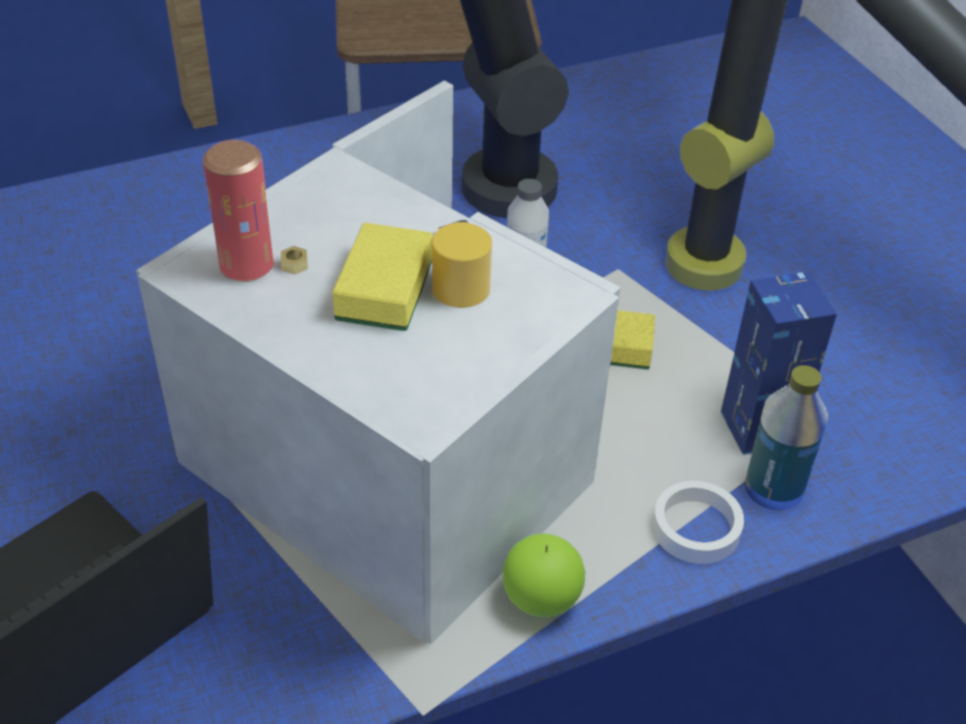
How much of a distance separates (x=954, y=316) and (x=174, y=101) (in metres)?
2.310

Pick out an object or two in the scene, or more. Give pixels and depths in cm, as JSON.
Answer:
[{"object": "nut", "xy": [294, 260], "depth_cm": 123.1}]

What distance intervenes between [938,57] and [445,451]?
650 millimetres

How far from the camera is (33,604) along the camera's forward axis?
126.8cm

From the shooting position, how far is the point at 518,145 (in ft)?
5.588

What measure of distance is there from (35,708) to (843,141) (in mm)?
1387

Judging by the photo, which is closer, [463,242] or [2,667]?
[2,667]

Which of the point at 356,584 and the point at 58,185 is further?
the point at 58,185

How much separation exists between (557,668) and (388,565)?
206mm

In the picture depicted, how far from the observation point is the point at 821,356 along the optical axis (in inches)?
53.66

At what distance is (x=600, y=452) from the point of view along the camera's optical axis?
145.0cm

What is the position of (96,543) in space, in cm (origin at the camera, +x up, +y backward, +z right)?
(-19.1, -132.5, -40.6)

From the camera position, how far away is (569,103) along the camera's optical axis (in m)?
1.970

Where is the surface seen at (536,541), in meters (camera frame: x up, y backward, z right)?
(-0.180, -1.263, 0.053)

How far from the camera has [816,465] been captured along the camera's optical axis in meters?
1.446

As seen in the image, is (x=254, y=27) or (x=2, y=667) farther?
(x=254, y=27)

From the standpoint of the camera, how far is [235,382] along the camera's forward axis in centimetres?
121.8

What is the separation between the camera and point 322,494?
122.8cm
